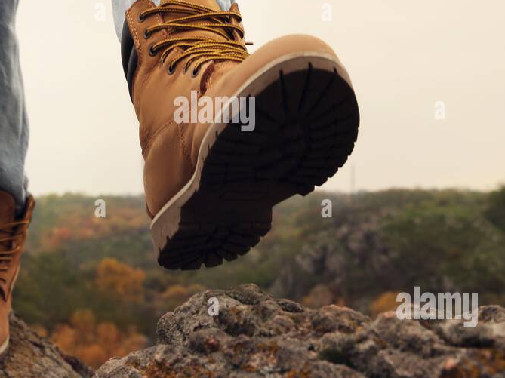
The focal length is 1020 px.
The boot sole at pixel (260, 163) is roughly 9.8 centimetres across.
